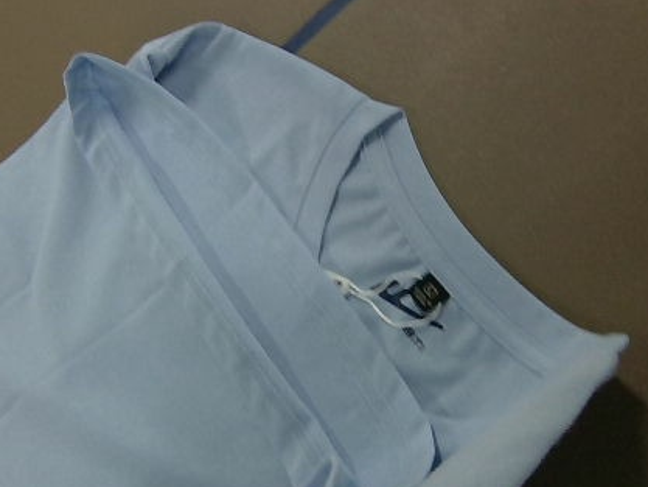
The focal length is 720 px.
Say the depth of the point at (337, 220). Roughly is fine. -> Depth: 36 cm.
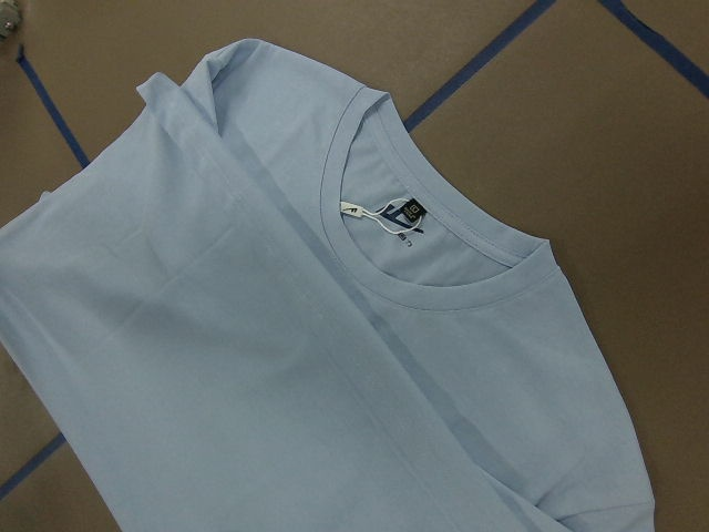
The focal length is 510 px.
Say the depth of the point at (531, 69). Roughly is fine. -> Depth: 36 cm.
